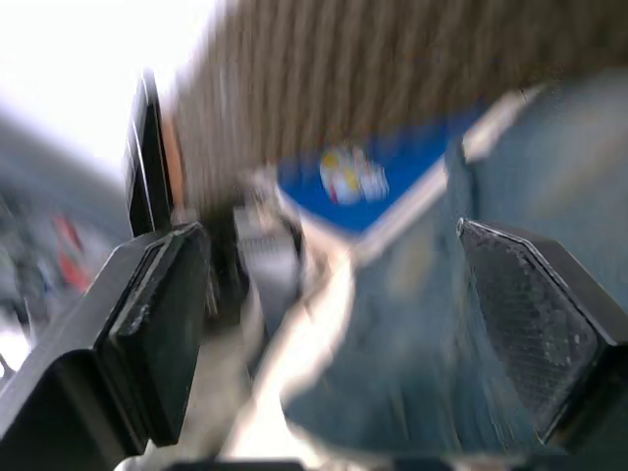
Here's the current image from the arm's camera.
[request] So how far away from us is the spot at (528, 253) in this picture?
A: 21 mm B: 74 mm C: 39 mm
[reply] B
[request] what depth is the spot at (519, 310) at
A: 77 mm B: 27 mm C: 38 mm D: 54 mm
[reply] A
[request] What depth does the camera see the spot at (171, 262) at?
A: 148 mm B: 71 mm
[reply] B
